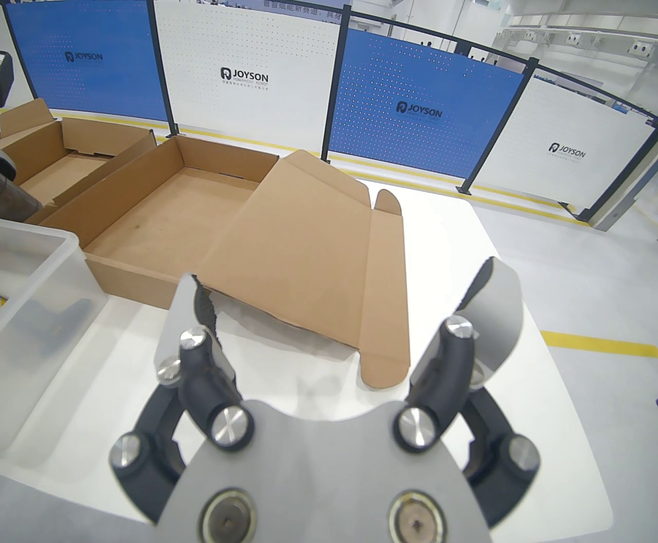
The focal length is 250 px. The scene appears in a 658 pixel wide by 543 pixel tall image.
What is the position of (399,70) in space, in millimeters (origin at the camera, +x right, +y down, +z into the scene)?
(540, -1470, 1850)

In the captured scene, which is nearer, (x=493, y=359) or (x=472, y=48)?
(x=493, y=359)

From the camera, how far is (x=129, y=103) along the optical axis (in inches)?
85.02

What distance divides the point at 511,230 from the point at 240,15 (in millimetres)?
2687

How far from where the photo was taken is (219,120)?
2253 mm

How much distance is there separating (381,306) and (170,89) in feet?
9.10

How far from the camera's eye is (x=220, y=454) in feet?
0.17

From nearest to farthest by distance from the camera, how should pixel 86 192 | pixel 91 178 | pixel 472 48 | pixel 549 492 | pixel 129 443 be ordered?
pixel 129 443, pixel 549 492, pixel 86 192, pixel 91 178, pixel 472 48

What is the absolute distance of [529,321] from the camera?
362 mm

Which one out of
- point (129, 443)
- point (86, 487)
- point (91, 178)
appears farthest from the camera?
point (91, 178)

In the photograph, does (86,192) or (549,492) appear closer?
(549,492)

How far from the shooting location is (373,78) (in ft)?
6.26

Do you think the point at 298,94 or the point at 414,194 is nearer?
the point at 414,194

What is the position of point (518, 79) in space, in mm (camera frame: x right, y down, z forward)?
(1454, -1386, 1777)

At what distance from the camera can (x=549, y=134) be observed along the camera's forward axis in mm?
2006

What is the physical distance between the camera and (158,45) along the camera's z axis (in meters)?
1.83

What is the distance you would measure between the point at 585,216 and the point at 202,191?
3512 millimetres

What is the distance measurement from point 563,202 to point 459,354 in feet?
11.61

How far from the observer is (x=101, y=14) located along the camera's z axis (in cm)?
165.4

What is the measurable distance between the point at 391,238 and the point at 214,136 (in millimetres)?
2547

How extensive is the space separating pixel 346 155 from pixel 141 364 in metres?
2.45

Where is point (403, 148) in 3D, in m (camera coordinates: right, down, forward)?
(0.688, -1.039, 2.283)

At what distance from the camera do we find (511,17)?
1995mm
